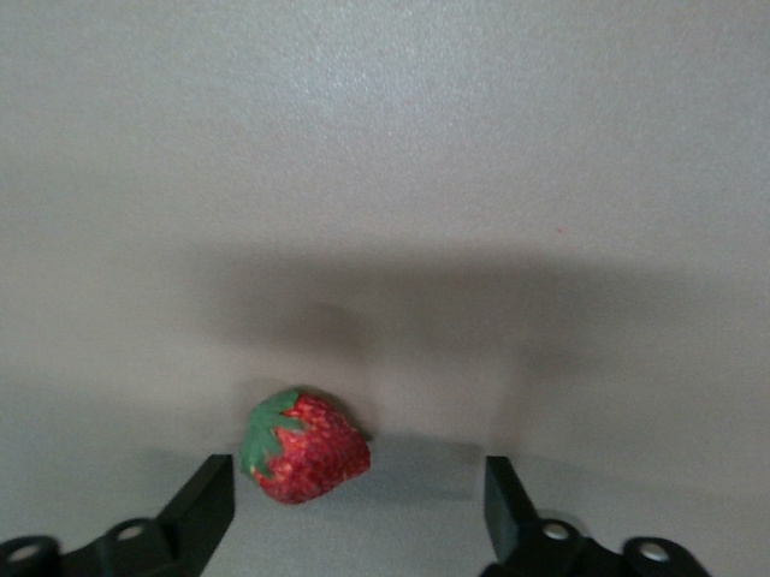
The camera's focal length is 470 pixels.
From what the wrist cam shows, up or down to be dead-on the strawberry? Up.
